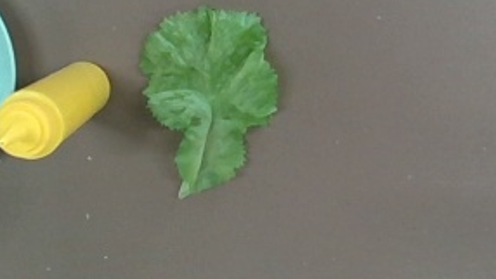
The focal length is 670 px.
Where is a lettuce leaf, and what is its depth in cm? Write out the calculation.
Pixel: (212, 89)
Edges: (189, 13), (240, 167)
Size in pixels = √((240 - 189)² + (167 - 13)²) = 162 px
Real size ≈ 14.3 cm
Depth = focal length · real size / size in pixels = 670 · 14.3 / 162 = 59.1 cm
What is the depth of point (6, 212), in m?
0.612
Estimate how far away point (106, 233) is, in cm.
61.2
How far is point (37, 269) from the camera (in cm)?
61.9
